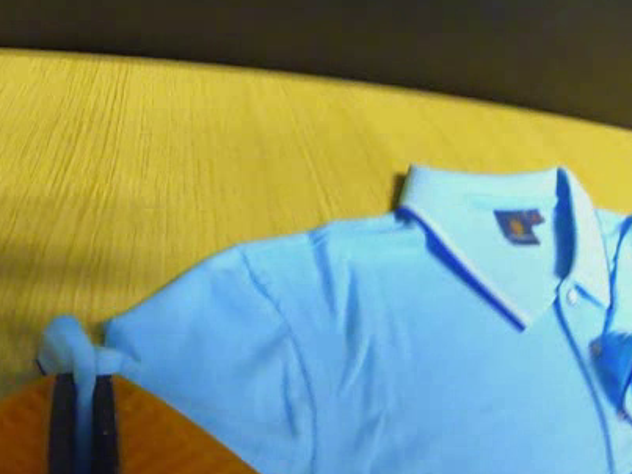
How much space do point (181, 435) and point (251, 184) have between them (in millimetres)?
164

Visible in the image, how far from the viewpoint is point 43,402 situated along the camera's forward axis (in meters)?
0.111

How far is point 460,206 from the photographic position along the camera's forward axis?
28.4 cm

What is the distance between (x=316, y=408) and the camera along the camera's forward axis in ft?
0.594

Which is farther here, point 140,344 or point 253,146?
point 253,146

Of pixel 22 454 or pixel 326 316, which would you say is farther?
pixel 326 316

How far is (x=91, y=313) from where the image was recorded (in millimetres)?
169

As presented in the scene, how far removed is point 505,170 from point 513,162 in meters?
0.020

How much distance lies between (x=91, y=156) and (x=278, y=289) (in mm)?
120

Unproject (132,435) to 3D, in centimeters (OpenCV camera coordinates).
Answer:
(-3.8, 5.6, 10.8)

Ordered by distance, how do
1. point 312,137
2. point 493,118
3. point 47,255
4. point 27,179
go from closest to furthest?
point 47,255 < point 27,179 < point 312,137 < point 493,118

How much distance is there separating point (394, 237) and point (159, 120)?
15.0 cm

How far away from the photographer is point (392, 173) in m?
0.302

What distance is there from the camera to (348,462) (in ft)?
0.546

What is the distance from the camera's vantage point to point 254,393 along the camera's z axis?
0.177m

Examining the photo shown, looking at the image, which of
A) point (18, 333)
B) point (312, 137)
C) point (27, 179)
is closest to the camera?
point (18, 333)

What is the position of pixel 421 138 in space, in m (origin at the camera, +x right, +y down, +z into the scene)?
(0.076, -0.071, 0.341)

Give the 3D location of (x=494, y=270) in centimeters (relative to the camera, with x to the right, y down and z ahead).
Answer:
(9.9, 2.3, 25.9)

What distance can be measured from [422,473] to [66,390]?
13.5cm

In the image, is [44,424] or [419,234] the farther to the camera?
[419,234]

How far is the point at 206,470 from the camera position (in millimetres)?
99

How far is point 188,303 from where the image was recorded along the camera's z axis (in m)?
0.191

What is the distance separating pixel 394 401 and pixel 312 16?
0.260 metres
